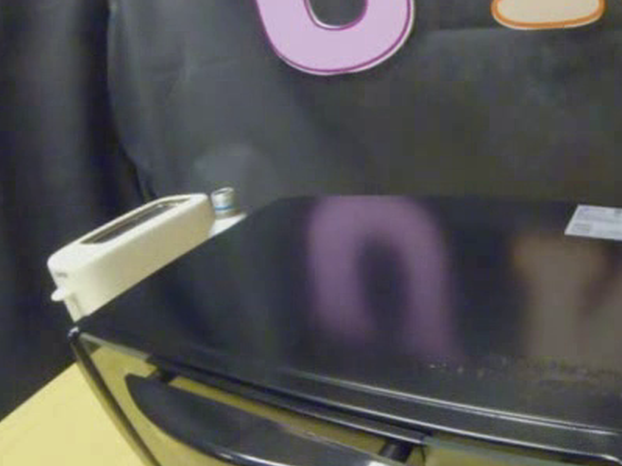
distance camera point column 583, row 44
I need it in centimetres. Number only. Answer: 46
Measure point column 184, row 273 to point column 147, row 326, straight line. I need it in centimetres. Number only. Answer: 6
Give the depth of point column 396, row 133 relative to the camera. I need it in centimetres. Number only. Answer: 67
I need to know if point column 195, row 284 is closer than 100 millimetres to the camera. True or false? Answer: False
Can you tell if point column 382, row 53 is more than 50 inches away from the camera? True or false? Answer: False
